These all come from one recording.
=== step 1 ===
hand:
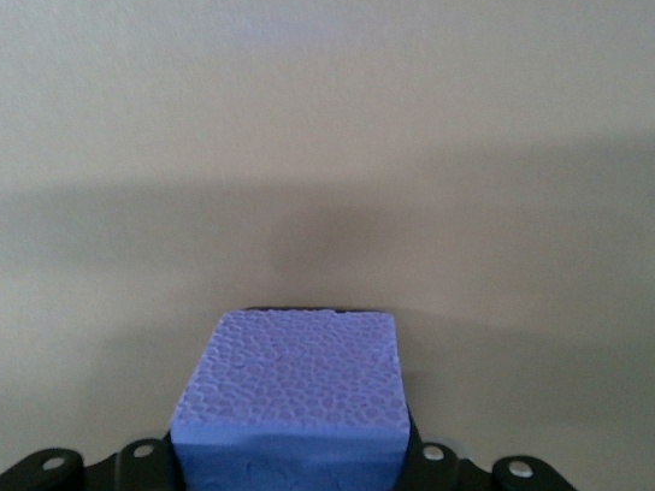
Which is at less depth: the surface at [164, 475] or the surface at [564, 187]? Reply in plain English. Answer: Pretty sure it's the surface at [164, 475].
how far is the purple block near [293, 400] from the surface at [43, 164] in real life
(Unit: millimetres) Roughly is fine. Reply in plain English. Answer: I get 116 millimeters.
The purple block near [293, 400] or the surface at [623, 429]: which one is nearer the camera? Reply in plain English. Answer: The purple block near [293, 400] sits closer.
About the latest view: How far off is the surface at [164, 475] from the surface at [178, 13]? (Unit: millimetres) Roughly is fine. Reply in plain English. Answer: It's about 124 millimeters.
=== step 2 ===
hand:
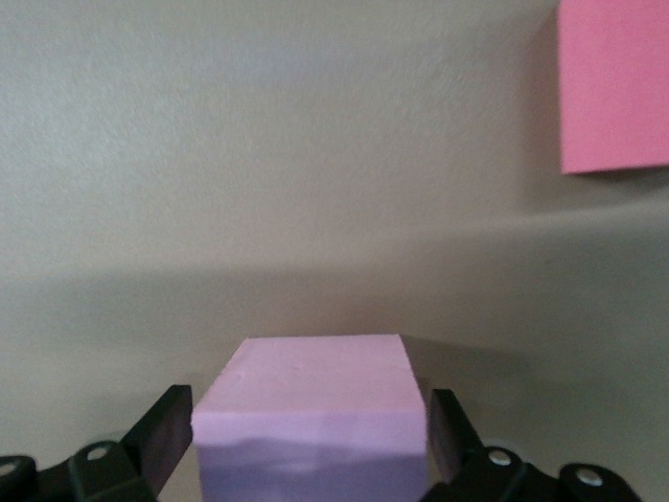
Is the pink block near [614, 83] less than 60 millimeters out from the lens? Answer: No.
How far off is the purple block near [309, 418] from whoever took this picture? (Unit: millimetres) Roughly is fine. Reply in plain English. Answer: 107 millimeters.
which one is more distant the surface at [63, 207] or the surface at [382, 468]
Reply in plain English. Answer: That's the surface at [63, 207].
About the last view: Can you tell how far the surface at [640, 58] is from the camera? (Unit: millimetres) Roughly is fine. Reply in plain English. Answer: Looks like 100 millimeters.
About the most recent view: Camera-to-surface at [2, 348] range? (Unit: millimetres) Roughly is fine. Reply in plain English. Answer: Maybe 168 millimeters.
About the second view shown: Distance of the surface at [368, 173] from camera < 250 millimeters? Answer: Yes.
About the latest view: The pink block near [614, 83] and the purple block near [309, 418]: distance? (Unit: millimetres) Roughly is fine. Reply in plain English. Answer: About 123 millimeters apart.
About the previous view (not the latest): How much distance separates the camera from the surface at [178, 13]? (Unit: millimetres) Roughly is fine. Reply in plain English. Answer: 137 millimeters from the camera.
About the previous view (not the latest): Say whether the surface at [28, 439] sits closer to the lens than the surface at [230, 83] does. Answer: No.
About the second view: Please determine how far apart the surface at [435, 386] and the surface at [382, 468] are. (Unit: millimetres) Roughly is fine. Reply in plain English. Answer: It comes to 60 millimeters.
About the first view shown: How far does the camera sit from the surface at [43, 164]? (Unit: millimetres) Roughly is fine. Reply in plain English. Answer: 156 millimeters, roughly.
